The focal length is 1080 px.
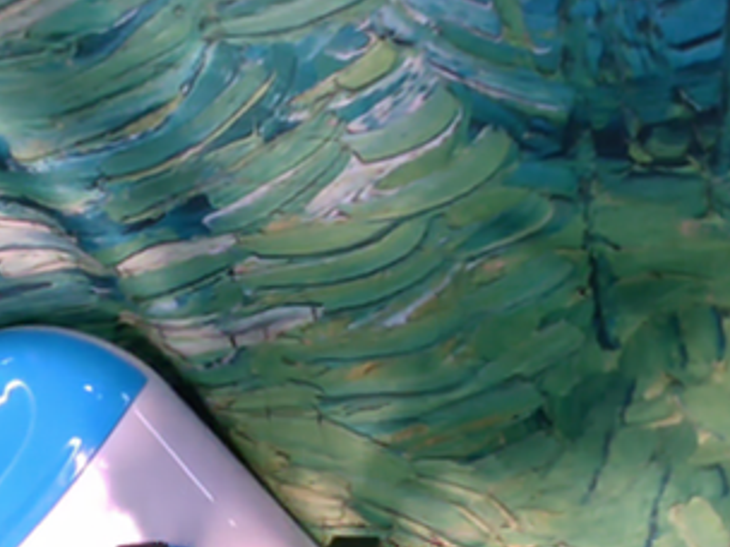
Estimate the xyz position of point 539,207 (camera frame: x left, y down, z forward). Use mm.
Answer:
(-43, -17, 278)

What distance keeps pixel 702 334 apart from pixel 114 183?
15.4cm

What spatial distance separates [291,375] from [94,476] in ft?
0.194

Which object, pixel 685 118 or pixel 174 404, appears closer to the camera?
pixel 685 118

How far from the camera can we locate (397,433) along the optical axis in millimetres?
298

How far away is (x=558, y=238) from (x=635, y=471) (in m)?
0.067

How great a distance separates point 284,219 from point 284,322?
0.028m

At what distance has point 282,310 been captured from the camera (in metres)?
0.291

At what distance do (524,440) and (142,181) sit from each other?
0.123 meters

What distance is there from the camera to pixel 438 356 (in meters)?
0.291

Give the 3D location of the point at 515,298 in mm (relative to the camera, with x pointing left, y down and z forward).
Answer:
(-38, 7, 285)

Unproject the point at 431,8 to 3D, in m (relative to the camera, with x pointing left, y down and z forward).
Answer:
(-0.016, -0.064, 0.267)

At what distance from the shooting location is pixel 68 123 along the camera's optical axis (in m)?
0.275

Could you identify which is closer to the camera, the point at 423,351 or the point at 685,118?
the point at 685,118

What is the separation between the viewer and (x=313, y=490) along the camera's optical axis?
302 millimetres

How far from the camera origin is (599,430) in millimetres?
293

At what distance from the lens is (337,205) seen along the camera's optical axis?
0.283m

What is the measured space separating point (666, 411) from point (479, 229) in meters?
0.068

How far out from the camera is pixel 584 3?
264mm

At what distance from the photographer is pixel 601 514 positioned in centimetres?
29.9

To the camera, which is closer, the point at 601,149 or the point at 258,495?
the point at 601,149
